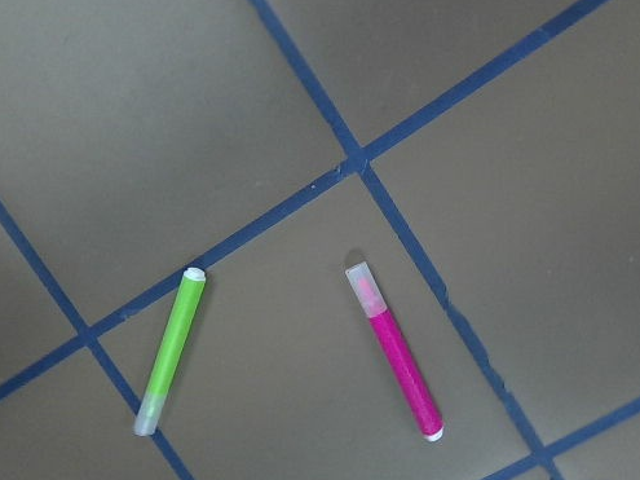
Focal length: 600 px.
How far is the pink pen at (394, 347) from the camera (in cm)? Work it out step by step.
Physical span ~ 13.4 cm
Opposite edges: (355, 265), (437, 438)
Span in pixels = sqrt((437 - 355)**2 + (438 - 265)**2) = 191 px
Distance = focal length * physical span / span in pixels = 600 * 13.4 / 191 = 42.1 cm
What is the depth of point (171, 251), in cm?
42.4
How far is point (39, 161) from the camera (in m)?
0.423
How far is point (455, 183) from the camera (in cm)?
38.9
